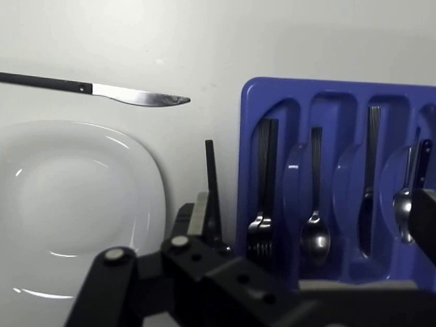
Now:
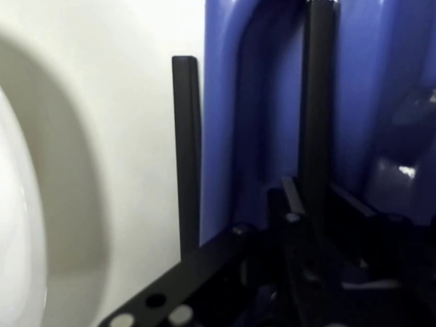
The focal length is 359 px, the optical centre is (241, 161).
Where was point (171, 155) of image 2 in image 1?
[209, 178]
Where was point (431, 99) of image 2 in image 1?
[299, 146]
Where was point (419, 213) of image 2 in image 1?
[301, 185]
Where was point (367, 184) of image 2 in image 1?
[283, 178]
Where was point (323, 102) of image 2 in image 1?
[267, 151]
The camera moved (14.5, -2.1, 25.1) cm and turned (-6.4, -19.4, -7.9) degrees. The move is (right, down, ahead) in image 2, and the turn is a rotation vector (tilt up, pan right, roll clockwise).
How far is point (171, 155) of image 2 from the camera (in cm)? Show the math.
Same point in image 1: (209, 178)
Lens distortion: small
Corrected for the turn = (209, 178) rotated by (6.4, 19.4, 7.9) degrees = (333, 141)
Shift in x = 333 − 171 = 162 px
Pixels from centre = 333 − 241 = 92 px
Depth = (focal length × move right − pixels from centre × move ahead) ÷ shift = (359 × 14.5 − 92 × 25.1) ÷ 162 = (5205.5 − 2309.2) ÷ 162 = 2896.3 ÷ 162 = 17.9 cm
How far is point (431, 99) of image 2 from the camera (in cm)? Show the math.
Same point in image 1: (299, 146)
Lens distortion: small
Corrected for the turn = (299, 146) rotated by (6.4, 19.4, 7.9) degrees = (443, 119)
Shift in y = 119 − 99 = 20 px
Pixels from centre = 119 − 161 = -42 px
Depth = (focal length × move down − pixels from centre × move ahead) ÷ shift = (359 × (-2.1) − (-42) × 25.1) ÷ 20 = (-753.9 − (-1054.2)) ÷ 20 = 300.3 ÷ 20 = 15.0 cm
